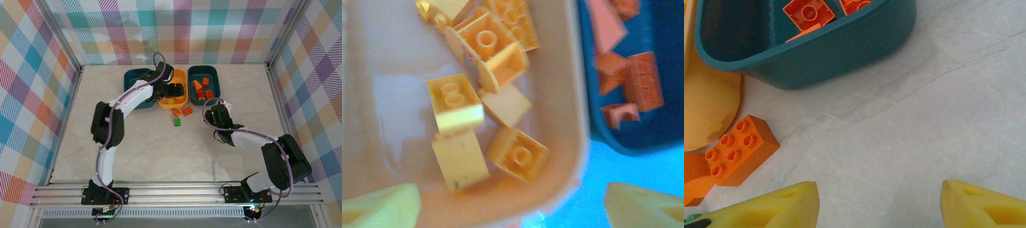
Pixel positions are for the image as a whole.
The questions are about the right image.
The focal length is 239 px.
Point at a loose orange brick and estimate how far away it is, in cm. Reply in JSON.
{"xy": [737, 148], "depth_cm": 18.0}
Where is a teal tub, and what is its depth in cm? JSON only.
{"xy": [836, 42], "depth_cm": 14.6}
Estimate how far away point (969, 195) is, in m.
0.076
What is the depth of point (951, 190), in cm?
8.1
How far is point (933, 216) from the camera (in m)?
0.140
